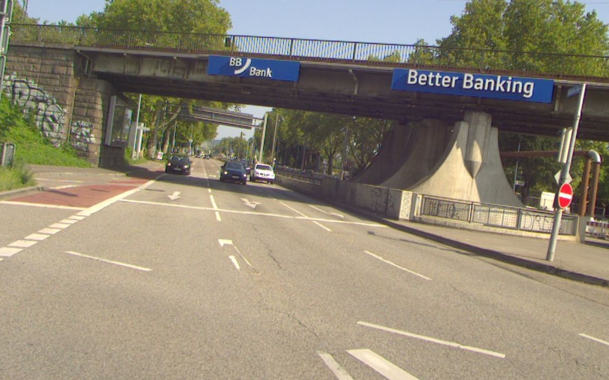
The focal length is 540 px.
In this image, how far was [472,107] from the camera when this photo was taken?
76.2 feet

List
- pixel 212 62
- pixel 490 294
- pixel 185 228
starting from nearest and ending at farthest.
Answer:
pixel 490 294 → pixel 185 228 → pixel 212 62

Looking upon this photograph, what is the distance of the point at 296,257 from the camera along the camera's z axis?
32.5ft

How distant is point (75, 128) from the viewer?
31.6 metres

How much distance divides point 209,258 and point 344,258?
2.79 meters

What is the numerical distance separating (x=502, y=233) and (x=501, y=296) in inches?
437

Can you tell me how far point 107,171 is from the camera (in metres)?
30.4

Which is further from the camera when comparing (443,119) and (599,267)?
(443,119)

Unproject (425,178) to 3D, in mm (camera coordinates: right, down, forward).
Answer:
(5183, -443, 22815)

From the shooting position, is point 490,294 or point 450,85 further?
point 450,85

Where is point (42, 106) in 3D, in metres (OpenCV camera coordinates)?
(-14.52, -4.54, 32.14)

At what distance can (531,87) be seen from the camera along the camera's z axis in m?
21.0

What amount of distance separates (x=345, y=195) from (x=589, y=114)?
11.9 meters

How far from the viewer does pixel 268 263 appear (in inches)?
353

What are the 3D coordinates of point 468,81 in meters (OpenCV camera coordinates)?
(6.85, -4.33, 22.03)

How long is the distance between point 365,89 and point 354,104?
13.1 ft

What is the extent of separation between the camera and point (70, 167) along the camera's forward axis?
1149 inches

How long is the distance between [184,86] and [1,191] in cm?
1859

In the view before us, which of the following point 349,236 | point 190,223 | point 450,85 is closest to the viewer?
point 190,223

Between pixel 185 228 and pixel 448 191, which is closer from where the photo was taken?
pixel 185 228

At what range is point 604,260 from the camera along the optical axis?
1456cm

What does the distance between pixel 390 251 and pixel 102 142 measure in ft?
80.1

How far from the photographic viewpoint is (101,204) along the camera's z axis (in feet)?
48.8
